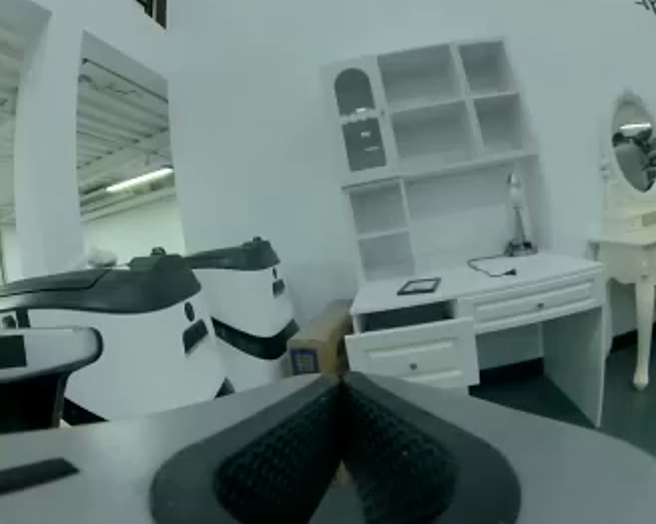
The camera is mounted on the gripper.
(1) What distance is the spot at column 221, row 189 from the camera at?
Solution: roughly 183cm
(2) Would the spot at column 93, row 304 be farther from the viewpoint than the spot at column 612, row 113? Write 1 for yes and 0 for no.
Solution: 0
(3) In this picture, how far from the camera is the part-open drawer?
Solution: roughly 88cm
